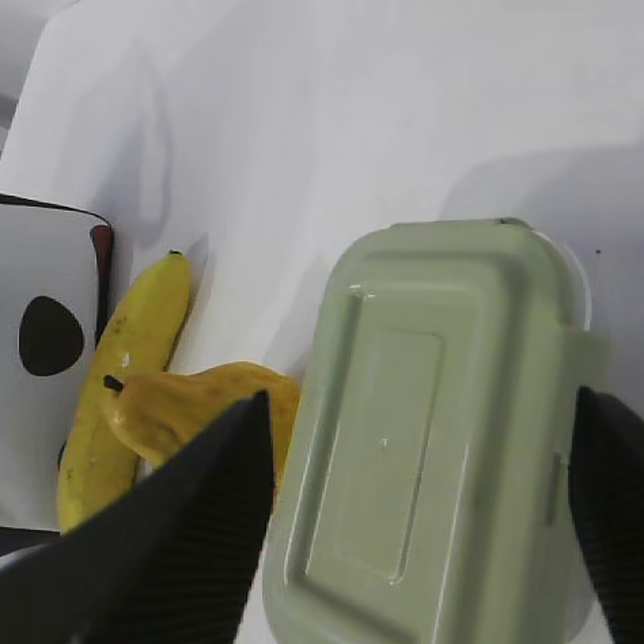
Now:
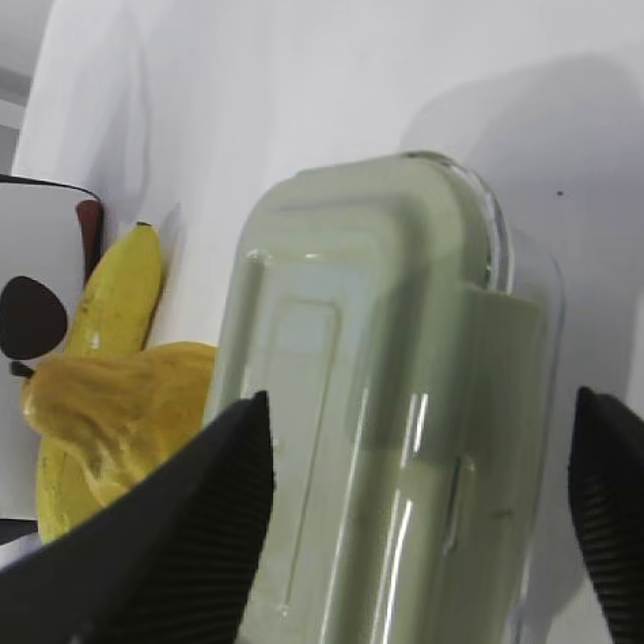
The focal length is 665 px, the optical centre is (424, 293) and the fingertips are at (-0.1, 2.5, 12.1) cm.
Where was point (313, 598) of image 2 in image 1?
[428, 568]
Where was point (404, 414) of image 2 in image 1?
[511, 421]
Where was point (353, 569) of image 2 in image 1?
[470, 543]
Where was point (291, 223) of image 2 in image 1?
[391, 266]
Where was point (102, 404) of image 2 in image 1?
[181, 415]
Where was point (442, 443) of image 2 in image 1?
[544, 443]
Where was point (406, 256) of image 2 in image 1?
[510, 301]
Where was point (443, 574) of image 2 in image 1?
[544, 543]
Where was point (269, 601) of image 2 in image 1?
[382, 571]
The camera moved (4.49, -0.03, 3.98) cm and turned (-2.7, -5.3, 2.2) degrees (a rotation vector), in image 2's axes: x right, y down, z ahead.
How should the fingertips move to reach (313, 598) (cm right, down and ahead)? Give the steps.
Same point in image 1: (428, 568)
Lens distortion: small
Corrected for the turn = (428, 568) rotated by (2.7, 5.3, -2.2) degrees = (499, 532)
Disparity in x = 499 - 313 = 186 px
Pixels from centre = 499 - 424 = 75 px
Depth = (focal length × move right - pixels from centre × move ahead) / disparity = (665 × 4.49 - 75 × 3.98) / 186 = (2985.85 - 298.5) / 186 = 2687.35 / 186 = 14.4 cm
Right of the camera = (x - centre x) × depth / focal length = (313 - 424) × 14.4 / 665 = -2.4 cm
Down from the camera = (y - centre y) × depth / focal length = (598 - 293) × 14.4 / 665 = 6.6 cm
Offset = (right, down, depth) - fingertips = (-2.4, 6.6, 14.4) - (-0.1, 2.5, 12.1) = (-2.3, 4.1, 2.3) cm
Between the fingers? no
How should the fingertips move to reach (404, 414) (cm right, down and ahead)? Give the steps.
Same point in image 1: (511, 421)
Lens distortion: small
Corrected for the turn = (511, 421) rotated by (2.7, 5.3, -2.2) degrees = (578, 386)
Disparity in x = 578 - 404 = 174 px
Pixels from centre = 578 - 424 = 154 px
Depth = (focal length × move right - pixels from centre × move ahead) / disparity = (665 × 4.49 - 154 × 3.98) / 174 = (2985.85 - 612.92) / 174 = 2372.93 / 174 = 13.6 cm
Right of the camera = (x - centre x) × depth / focal length = (404 - 424) × 13.6 / 665 = -0.4 cm
Down from the camera = (y - centre y) × depth / focal length = (414 - 293) × 13.6 / 665 = 2.5 cm
Offset = (right, down, depth) - fingertips = (-0.4, 2.5, 13.6) - (-0.1, 2.5, 12.1) = (-0.3, 0.0, 1.5) cm
Between the fingers? maybe
